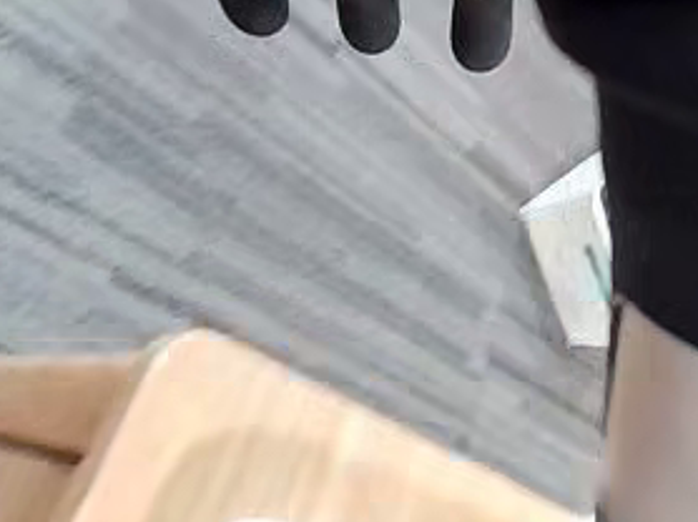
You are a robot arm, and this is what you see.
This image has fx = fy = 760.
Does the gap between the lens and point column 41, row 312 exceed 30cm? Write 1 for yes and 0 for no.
1
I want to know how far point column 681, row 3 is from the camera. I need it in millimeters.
55mm
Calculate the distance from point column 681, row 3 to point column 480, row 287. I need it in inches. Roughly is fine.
36in
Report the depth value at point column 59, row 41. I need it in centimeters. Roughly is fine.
66cm
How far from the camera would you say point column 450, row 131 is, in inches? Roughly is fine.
36in
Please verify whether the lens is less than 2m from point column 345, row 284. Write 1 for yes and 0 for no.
1
